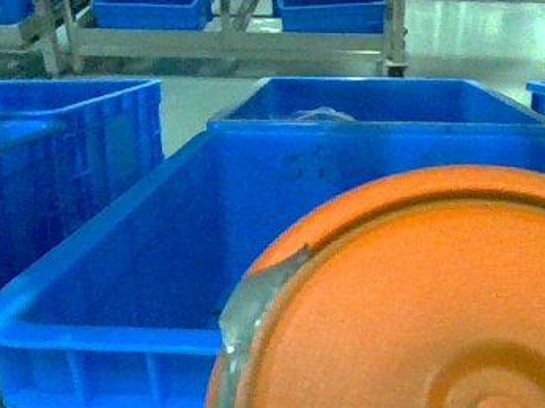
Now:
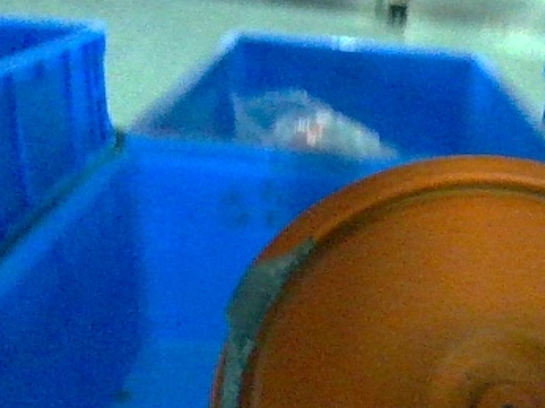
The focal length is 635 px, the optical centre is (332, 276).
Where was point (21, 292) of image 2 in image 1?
[171, 180]
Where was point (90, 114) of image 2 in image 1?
[151, 143]
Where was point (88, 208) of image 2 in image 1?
[197, 151]
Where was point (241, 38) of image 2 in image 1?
[273, 78]
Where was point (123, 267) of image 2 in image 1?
[214, 209]
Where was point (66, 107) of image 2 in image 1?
[136, 138]
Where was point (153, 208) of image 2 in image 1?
[232, 169]
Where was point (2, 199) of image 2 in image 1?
[98, 199]
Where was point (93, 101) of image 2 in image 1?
[154, 137]
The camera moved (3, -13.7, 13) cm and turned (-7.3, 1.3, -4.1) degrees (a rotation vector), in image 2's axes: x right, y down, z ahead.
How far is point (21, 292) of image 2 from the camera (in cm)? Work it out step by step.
Same point in image 1: (171, 180)
Lens distortion: small
Corrected for the turn = (171, 180) rotated by (7.3, -1.3, 4.1) degrees = (161, 82)
Shift in y = 82 - 292 = -210 px
Pixels from centre = 82 - 276 = -194 px
Depth = (focal length × move down - pixels from centre × move ahead) / shift = (635 × (-13.7) - (-194) × 13) / (-210) = (-8699.5 - (-2522)) / (-210) = -6177.5 / (-210) = 29.4 cm
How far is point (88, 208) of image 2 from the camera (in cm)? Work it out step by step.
Same point in image 1: (197, 151)
Lens distortion: small
Corrected for the turn = (197, 151) rotated by (7.3, -1.3, 4.1) degrees = (189, 53)
Shift in y = 53 - 208 = -155 px
Pixels from centre = 53 - 276 = -223 px
Depth = (focal length × move down - pixels from centre × move ahead) / shift = (635 × (-13.7) - (-223) × 13) / (-155) = (-8699.5 - (-2899)) / (-155) = -5800.5 / (-155) = 37.4 cm
